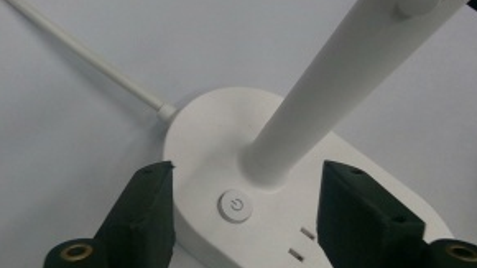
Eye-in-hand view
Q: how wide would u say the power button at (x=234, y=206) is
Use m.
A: 0.016 metres.
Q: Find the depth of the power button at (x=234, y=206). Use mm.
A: 165 millimetres.
